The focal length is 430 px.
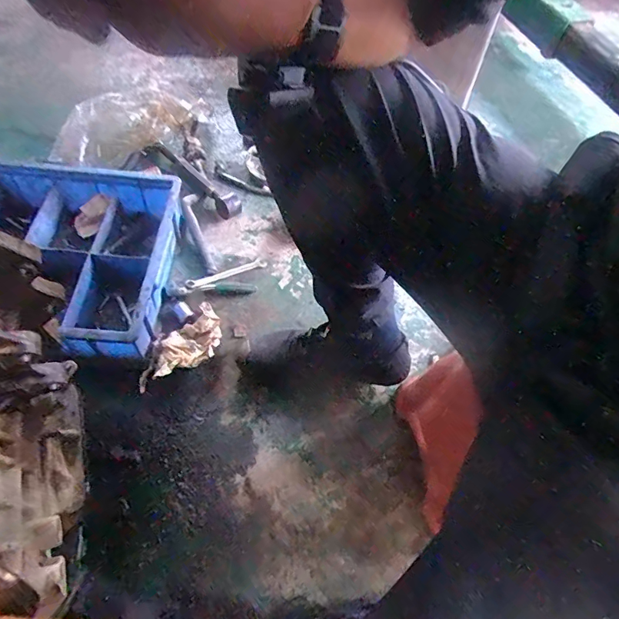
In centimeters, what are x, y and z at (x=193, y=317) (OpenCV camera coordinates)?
(-18.3, 1.3, 67.9)

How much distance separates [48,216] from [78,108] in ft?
0.881

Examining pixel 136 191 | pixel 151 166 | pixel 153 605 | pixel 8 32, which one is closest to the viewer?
pixel 153 605

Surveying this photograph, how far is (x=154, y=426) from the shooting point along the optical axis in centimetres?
57.2

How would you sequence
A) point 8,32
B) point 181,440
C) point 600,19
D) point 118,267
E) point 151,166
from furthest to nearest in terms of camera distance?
1. point 600,19
2. point 8,32
3. point 151,166
4. point 118,267
5. point 181,440

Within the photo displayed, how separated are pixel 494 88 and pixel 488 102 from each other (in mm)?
37

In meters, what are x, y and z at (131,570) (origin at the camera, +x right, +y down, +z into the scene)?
(-0.206, 0.300, 0.481)

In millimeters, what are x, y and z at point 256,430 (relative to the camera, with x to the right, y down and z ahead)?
(-76, 173, 611)

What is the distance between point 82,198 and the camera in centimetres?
72.6

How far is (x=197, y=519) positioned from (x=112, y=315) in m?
0.308

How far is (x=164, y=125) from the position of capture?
2.818 feet

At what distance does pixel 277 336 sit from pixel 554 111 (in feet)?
3.241

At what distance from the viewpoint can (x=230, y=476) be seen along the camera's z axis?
573mm

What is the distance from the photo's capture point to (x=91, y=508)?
0.497 metres

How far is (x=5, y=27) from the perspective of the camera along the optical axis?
877 millimetres

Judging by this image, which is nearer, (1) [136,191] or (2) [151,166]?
(1) [136,191]

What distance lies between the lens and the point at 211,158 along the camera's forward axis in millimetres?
890

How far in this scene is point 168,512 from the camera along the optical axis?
530mm

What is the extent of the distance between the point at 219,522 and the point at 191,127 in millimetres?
752

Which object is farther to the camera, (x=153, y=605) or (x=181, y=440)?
(x=181, y=440)

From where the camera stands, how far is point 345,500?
576mm

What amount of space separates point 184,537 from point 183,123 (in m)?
0.765

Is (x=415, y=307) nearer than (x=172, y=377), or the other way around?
(x=172, y=377)
